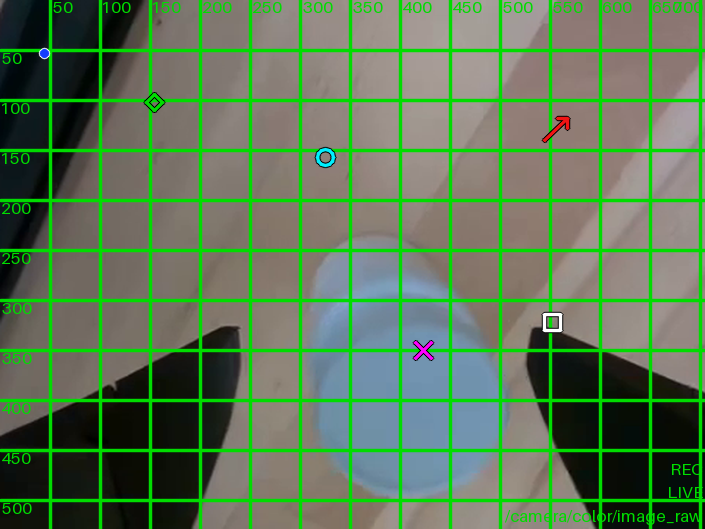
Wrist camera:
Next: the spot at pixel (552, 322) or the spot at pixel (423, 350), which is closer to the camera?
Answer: The spot at pixel (423, 350).
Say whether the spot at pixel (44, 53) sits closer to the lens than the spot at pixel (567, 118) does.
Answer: Yes.
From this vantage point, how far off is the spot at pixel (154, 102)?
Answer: 5.4 in.
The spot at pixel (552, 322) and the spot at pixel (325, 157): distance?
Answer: 3.6 in.
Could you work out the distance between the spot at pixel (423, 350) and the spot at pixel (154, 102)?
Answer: 4.2 in.
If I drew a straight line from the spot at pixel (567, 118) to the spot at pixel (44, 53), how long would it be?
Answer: 5.7 in.
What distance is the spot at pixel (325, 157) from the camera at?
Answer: 5.6 in.
